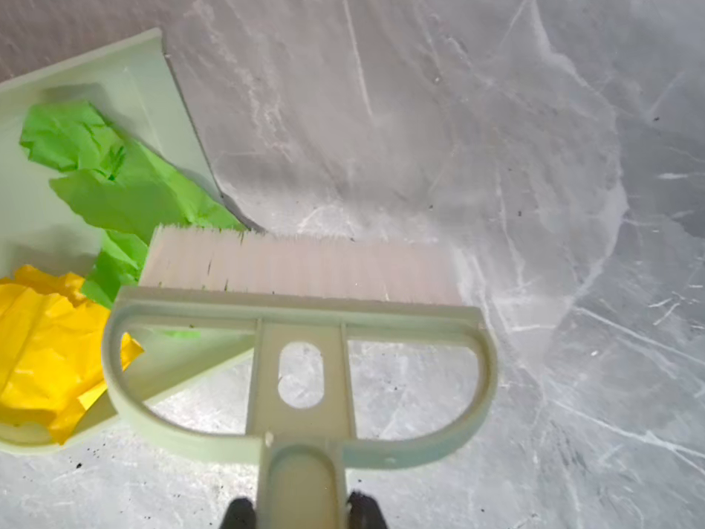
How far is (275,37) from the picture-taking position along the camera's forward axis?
20.5 centimetres

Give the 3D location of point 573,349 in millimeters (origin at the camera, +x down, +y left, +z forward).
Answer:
(33, -92, 227)

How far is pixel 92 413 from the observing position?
0.581ft

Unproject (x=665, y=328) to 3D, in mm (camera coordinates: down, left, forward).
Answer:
(24, -131, 229)

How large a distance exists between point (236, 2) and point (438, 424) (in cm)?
19.0

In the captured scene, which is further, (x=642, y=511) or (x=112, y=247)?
(x=642, y=511)

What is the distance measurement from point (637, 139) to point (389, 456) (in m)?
0.18

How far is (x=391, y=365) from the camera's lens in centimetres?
22.3

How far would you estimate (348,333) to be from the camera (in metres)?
0.12

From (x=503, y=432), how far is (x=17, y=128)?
9.27 inches

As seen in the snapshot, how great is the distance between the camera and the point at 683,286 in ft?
0.75

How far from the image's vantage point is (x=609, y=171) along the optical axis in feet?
0.72

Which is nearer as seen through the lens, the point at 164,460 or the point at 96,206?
the point at 96,206

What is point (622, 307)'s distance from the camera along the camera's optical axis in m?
0.23

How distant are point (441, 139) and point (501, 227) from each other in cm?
4.3

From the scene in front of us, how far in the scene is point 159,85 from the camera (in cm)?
20.2

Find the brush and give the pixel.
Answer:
[301,276]
